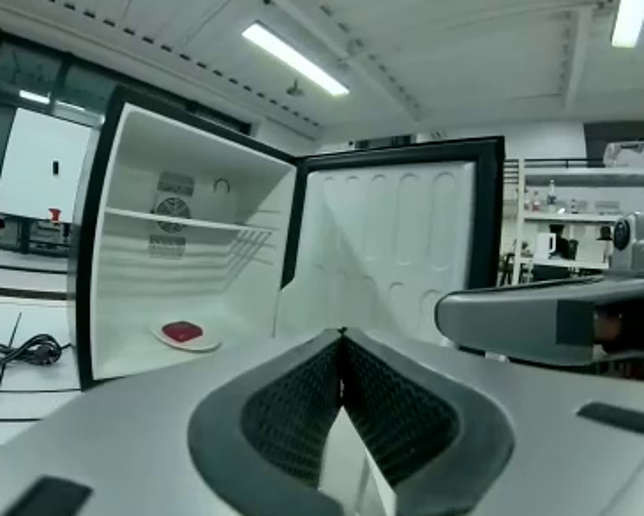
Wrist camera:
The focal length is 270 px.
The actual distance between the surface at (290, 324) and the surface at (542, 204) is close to 2734mm.
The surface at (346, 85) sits 2343mm from the camera.
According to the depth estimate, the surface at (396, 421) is 86mm from the camera.
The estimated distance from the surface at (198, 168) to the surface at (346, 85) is 2390mm.
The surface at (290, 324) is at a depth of 562mm.
